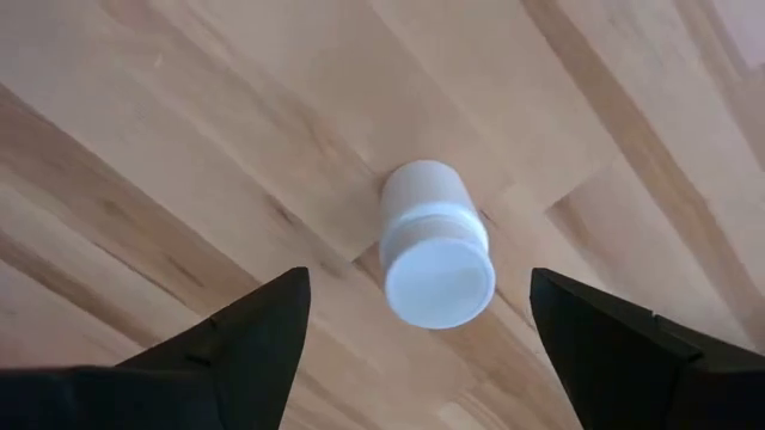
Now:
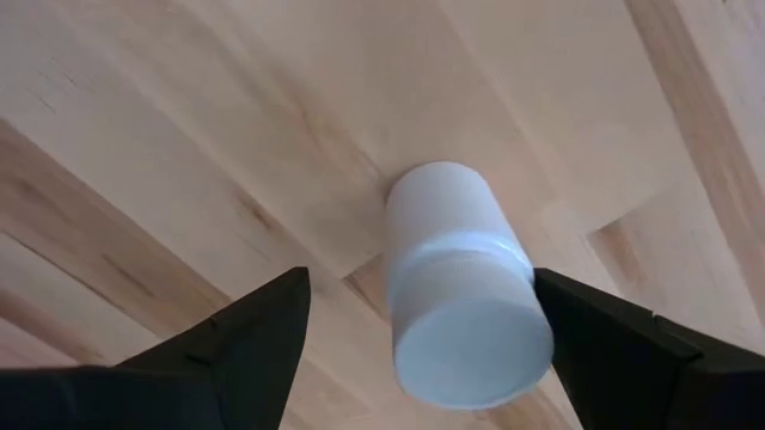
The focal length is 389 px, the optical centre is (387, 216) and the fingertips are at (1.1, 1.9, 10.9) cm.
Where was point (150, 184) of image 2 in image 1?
[200, 196]
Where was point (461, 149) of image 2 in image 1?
[434, 148]
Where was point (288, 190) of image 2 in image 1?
[304, 192]
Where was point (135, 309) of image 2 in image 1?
[189, 299]
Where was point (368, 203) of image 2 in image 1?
[366, 197]
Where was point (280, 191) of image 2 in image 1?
[298, 194]
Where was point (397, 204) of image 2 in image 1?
[388, 197]
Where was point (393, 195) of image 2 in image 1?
[385, 190]
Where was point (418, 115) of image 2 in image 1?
[397, 124]
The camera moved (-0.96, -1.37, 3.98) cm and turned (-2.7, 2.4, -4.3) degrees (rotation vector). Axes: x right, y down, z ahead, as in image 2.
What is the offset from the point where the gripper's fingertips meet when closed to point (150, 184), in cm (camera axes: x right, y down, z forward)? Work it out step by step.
Match in image 1: (200, 196)
Lens distortion: small
With the camera's turn undone = (200, 196) rotated by (2.7, -2.4, 4.3) degrees = (181, 162)
Shift in x = 181 − 150 = 31 px
Pixels from centre = 181 − 387 = -206 px
Depth = (focal length × move right − pixels from centre × move ahead) ÷ shift = (389 × (-0.96) − (-206) × 3.98) ÷ 31 = (-373.44 − (-819.88)) ÷ 31 = 446.44 ÷ 31 = 14.4 cm
Right of the camera = (x − centre x) × depth ÷ focal length = (150 − 387) × 14.4 ÷ 389 = -8.8 cm
Down from the camera = (y − centre y) × depth ÷ focal length = (184 − 216) × 14.4 ÷ 389 = -1.2 cm
Offset = (right, down, depth) − fingertips = (-8.8, -1.2, 14.4) − (1.1, 1.9, 10.9) = (-9.9, -3.1, 3.5) cm
Between the fingers? no
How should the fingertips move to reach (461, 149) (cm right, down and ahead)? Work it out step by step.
Match in image 1: (434, 148)
Lens distortion: small
With the camera's turn undone = (434, 148) rotated by (2.7, -2.4, 4.3) degrees = (424, 132)
Shift in x = 424 − 461 = -37 px
Pixels from centre = 424 − 387 = 37 px
Depth = (focal length × move right − pixels from centre × move ahead) ÷ shift = (389 × (-0.96) − 37 × 3.98) ÷ (-37) = (-373.44 − 147.26) ÷ (-37) = -520.7 ÷ (-37) = 14.1 cm
Right of the camera = (x − centre x) × depth ÷ focal length = (461 − 387) × 14.1 ÷ 389 = 2.7 cm
Down from the camera = (y − centre y) × depth ÷ focal length = (149 − 216) × 14.1 ÷ 389 = -2.4 cm
Offset = (right, down, depth) − fingertips = (2.7, -2.4, 14.1) − (1.1, 1.9, 10.9) = (1.6, -4.3, 3.2) cm
Between the fingers? no
